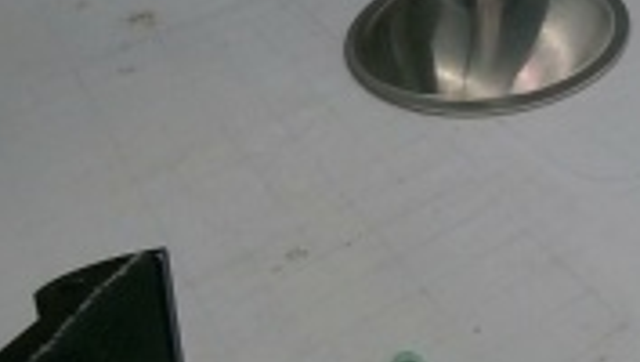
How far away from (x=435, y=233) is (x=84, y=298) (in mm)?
233

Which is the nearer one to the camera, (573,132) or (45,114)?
(573,132)

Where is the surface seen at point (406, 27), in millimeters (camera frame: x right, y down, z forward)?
(47, -80, 417)

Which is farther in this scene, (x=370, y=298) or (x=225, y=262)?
(x=225, y=262)

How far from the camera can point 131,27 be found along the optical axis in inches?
19.43

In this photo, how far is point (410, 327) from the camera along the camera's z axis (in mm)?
274

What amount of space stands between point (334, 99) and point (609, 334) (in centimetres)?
19.0

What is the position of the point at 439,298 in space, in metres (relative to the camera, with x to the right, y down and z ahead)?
(0.044, 0.043, 0.282)

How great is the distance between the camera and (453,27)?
40.5cm

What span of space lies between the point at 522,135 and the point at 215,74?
0.17 m

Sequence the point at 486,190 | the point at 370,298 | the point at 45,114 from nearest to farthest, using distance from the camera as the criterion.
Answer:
the point at 370,298 → the point at 486,190 → the point at 45,114

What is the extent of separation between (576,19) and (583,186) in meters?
0.12

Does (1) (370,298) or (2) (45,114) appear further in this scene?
(2) (45,114)

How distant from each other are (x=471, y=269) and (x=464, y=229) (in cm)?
2.2

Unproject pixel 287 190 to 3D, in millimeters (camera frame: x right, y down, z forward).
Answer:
(-12, 4, 348)

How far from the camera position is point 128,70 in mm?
455

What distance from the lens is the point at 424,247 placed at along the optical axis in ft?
0.99

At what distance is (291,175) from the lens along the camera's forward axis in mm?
354

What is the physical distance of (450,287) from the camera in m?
0.28

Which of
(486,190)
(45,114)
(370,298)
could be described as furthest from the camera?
(45,114)

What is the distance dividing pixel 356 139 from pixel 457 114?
0.05 metres

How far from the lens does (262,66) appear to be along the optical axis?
0.43 m

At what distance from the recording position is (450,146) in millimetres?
346
